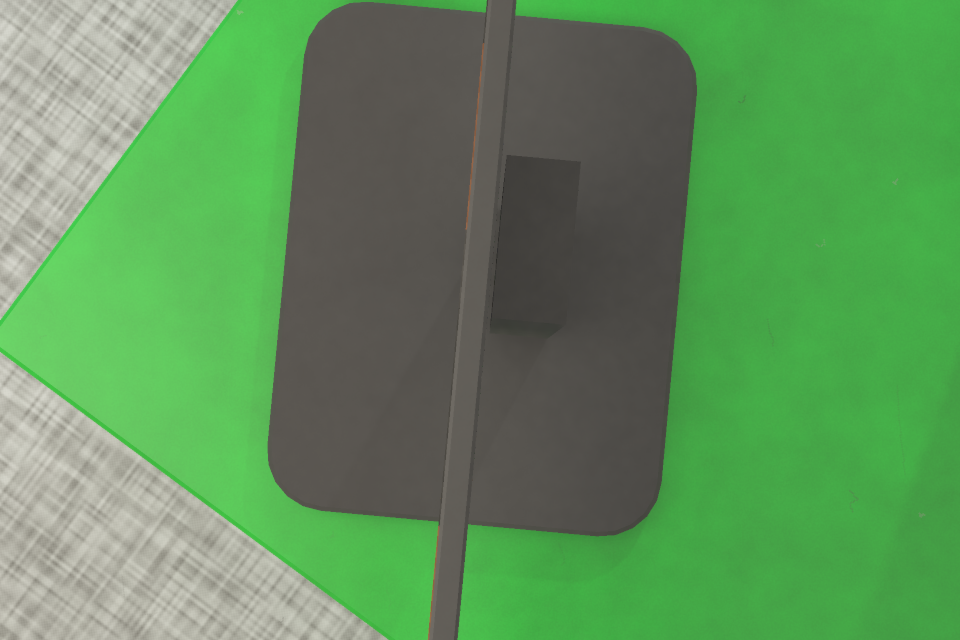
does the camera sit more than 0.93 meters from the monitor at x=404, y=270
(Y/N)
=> Y
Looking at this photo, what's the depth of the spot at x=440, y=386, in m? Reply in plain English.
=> The camera is 1.24 meters from the spot at x=440, y=386.
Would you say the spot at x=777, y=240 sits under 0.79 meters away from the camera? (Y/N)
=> N
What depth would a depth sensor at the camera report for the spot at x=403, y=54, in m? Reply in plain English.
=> 1.24 meters, roughly.
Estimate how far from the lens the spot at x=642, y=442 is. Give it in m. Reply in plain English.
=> About 1.23 meters from the camera.
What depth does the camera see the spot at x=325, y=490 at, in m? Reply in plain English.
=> 1.23 meters, roughly.
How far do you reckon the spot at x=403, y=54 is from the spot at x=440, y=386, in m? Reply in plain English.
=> Estimated: 0.14 meters.
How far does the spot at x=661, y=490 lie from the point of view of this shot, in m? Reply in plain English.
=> Roughly 1.24 meters.
